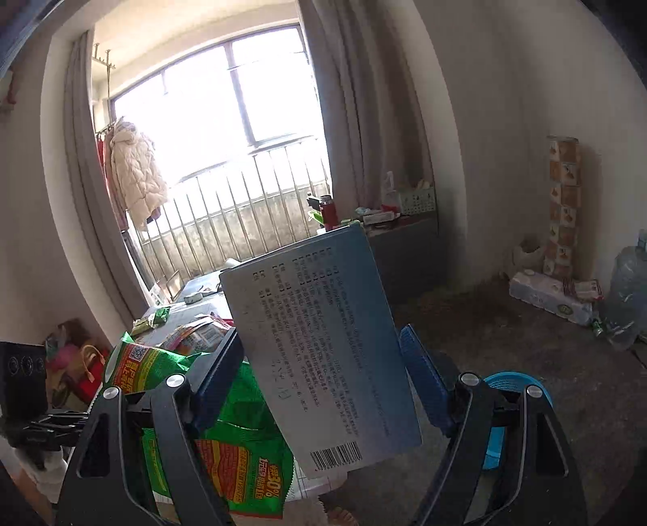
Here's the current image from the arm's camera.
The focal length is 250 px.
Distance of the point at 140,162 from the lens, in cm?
The camera is 151.5 centimetres from the point at 140,162.
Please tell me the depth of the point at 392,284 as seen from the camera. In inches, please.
Somewhere near 47.5 inches.
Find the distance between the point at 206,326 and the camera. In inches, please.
Estimated at 15.5 inches.
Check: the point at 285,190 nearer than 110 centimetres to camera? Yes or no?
no
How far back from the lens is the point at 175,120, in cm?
It's about 182.3 centimetres away.
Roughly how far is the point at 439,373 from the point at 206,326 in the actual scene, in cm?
About 40.5 centimetres apart.
